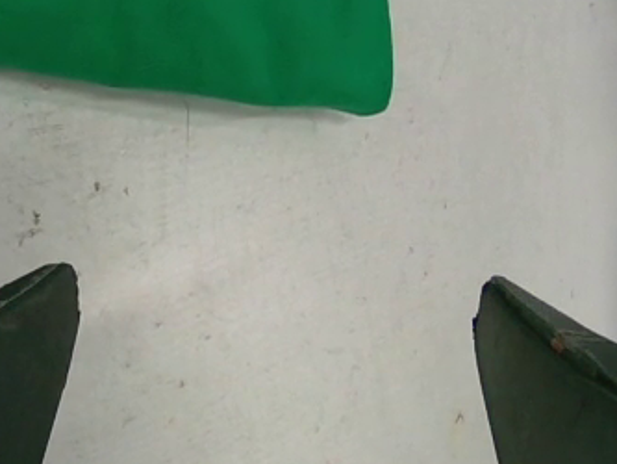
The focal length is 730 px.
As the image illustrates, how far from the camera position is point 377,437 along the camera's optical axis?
1.151 ft

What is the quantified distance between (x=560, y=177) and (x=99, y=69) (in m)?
0.352

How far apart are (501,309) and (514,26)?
1.165 ft

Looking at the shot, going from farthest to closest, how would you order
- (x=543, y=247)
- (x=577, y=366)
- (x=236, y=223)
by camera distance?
(x=543, y=247)
(x=236, y=223)
(x=577, y=366)

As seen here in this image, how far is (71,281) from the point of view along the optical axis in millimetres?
149

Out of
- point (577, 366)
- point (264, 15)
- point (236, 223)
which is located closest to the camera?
point (577, 366)

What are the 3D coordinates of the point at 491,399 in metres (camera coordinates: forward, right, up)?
(0.136, 0.034, -0.031)

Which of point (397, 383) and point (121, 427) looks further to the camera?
point (397, 383)

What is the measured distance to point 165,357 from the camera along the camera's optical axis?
26.5 cm

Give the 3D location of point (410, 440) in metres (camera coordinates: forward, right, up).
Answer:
(0.370, 0.051, -0.104)

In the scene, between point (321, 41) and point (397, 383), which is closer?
point (321, 41)

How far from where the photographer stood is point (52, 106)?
233 millimetres

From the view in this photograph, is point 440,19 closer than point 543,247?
Yes

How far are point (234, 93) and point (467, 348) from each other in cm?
22.0

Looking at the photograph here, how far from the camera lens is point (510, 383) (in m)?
0.125

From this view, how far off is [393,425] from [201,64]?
20.9 cm

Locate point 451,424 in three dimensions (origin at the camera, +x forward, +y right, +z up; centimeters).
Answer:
(39.6, 7.7, -10.3)

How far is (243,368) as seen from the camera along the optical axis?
29.1 cm

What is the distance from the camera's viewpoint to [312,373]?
31.9 cm

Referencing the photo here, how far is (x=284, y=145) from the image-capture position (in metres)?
0.306

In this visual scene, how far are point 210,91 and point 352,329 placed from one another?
0.458 ft

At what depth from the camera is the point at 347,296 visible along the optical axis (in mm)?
335

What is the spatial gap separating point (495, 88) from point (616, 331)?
0.236m
